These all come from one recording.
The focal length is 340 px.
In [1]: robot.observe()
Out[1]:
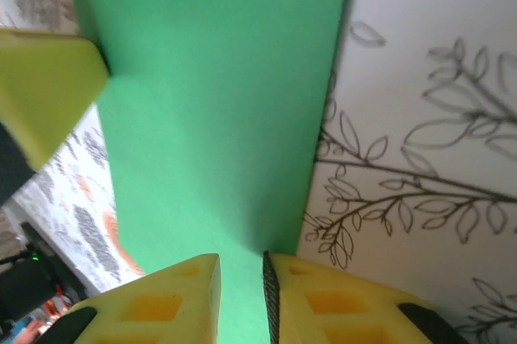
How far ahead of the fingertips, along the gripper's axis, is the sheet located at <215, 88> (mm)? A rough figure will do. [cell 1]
7 mm.
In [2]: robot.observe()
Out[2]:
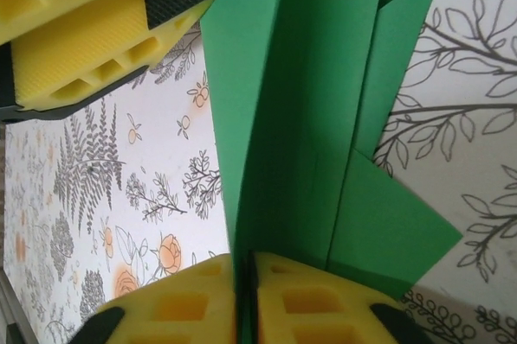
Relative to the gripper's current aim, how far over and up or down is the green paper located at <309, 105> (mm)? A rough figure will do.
16 mm to the right, 43 mm up.
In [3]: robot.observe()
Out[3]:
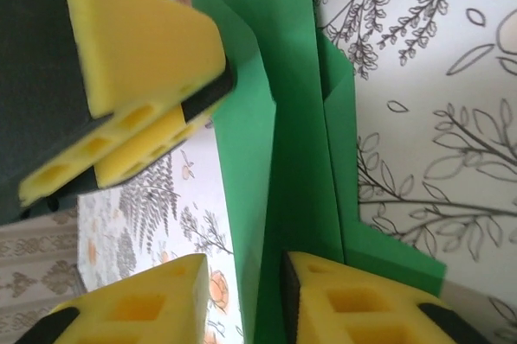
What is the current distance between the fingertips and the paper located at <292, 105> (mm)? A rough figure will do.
51 mm.
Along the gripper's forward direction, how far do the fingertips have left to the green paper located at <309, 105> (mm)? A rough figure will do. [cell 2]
13 mm.
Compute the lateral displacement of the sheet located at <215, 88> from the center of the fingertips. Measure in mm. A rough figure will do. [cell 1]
7 mm to the left.
